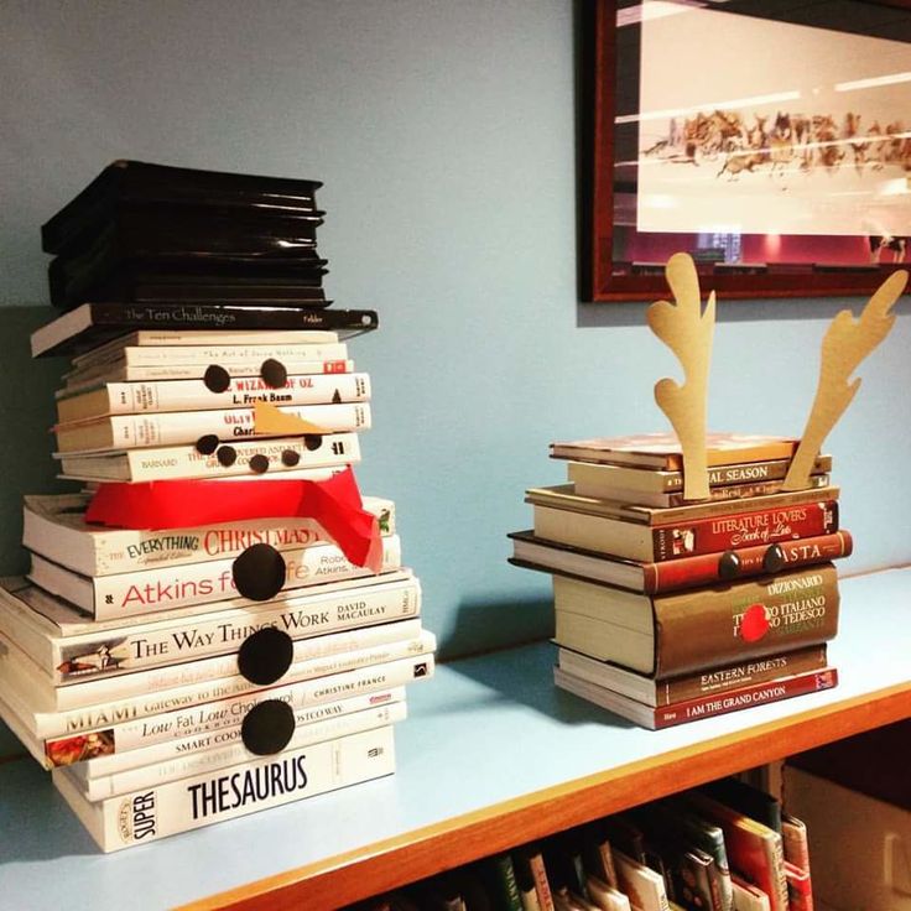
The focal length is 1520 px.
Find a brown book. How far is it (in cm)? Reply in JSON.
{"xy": [697, 620], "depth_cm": 122.1}
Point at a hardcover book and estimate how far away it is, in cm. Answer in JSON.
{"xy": [229, 790], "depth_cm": 108.3}
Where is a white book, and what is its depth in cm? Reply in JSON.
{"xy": [230, 711], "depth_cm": 108.0}
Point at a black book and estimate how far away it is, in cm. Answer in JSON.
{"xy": [185, 318], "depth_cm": 108.3}
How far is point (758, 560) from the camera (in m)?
1.251
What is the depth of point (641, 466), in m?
1.240
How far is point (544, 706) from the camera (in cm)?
129.1
